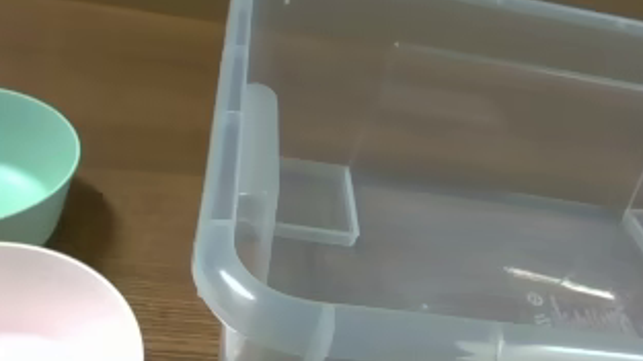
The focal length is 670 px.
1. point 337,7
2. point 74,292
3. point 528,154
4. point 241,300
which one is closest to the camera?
point 241,300

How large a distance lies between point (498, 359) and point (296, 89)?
268mm

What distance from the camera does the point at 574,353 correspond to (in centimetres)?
15.8

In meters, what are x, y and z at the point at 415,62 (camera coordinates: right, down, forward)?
(0.056, -0.071, 0.401)

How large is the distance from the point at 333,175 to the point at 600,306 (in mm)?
175

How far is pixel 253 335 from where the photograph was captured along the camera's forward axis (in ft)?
0.512

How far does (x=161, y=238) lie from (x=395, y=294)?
5.04 inches

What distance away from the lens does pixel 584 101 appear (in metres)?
0.431

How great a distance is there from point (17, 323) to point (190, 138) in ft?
0.639

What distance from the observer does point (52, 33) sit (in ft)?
1.710

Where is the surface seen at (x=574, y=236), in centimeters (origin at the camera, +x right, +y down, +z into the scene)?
(16.3, 3.6, 43.6)

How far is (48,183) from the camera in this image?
0.350 metres

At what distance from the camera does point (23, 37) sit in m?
0.505

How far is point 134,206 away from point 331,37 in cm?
14.8

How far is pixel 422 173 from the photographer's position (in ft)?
1.465

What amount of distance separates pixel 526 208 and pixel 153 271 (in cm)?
25.2

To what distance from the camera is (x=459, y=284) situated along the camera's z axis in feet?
1.222

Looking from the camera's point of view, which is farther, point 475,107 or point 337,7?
point 475,107

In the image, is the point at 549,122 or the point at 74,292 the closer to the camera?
the point at 74,292

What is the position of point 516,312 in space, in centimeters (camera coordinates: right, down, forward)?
(10.5, 7.2, 36.5)

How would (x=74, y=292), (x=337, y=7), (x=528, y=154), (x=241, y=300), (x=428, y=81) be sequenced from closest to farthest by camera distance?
(x=241, y=300), (x=74, y=292), (x=337, y=7), (x=428, y=81), (x=528, y=154)

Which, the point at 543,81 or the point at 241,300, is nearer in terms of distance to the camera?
the point at 241,300

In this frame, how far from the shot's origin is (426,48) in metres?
0.397
